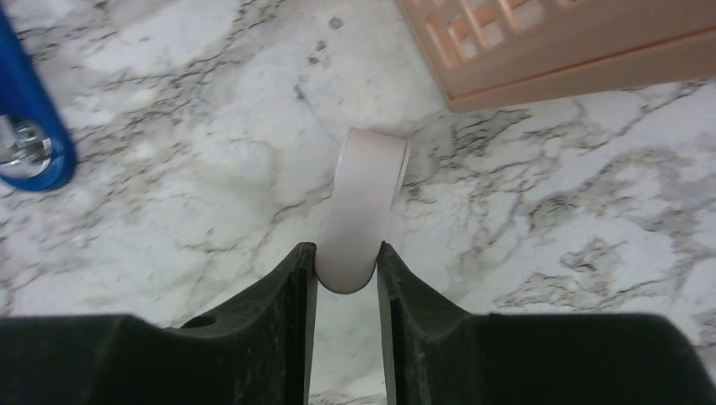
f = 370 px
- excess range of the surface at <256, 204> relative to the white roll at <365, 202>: 5.5cm.
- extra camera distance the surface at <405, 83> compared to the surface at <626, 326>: 13.9cm.
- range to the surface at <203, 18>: 16.3cm.
